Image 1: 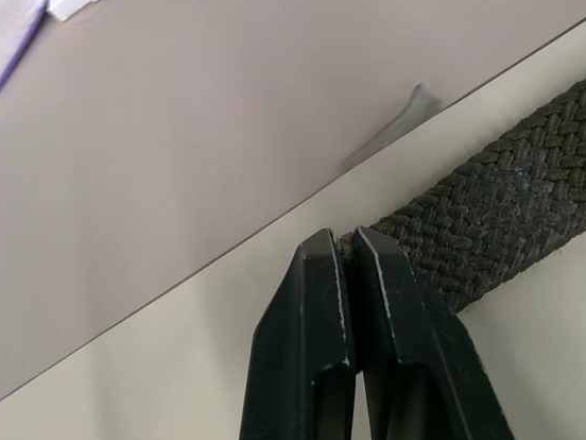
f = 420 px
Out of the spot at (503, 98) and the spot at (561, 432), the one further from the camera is the spot at (503, 98).
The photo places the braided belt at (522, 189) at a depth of 3.8 inches.
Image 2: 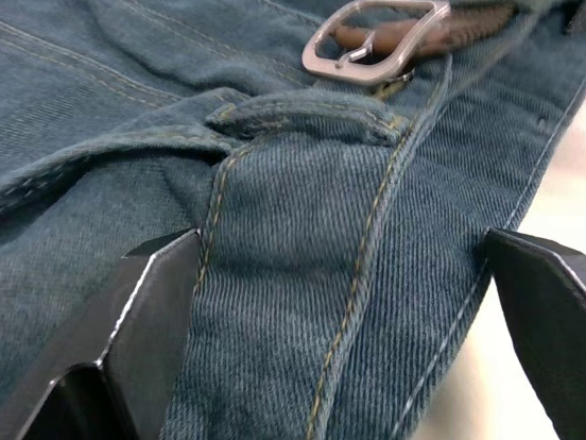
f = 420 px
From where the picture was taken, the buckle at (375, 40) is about 5.5 inches away.
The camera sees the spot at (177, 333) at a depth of 3.3 inches.
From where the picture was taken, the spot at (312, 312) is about 3.5 inches away.
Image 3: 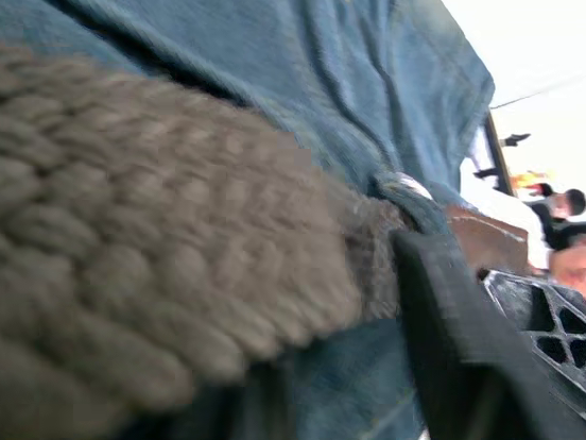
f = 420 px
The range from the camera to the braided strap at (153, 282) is 2.4 inches.
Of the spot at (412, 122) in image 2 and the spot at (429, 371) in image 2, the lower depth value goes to the spot at (429, 371) in image 2.
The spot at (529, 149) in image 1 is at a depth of 3.9 inches.
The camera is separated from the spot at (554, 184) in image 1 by 3.7 inches.
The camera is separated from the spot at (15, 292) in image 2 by 3.5 inches.
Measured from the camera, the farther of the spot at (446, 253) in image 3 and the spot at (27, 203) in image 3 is the spot at (446, 253) in image 3.
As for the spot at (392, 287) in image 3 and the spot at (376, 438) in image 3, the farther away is the spot at (376, 438) in image 3.
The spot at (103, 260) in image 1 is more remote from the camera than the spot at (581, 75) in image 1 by 2.3 inches.
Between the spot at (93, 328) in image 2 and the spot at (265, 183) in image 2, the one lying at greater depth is the spot at (265, 183) in image 2.
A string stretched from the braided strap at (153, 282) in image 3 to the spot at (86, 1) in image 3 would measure 2.3 inches.
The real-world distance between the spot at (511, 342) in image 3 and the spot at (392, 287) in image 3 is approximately 1.2 inches.
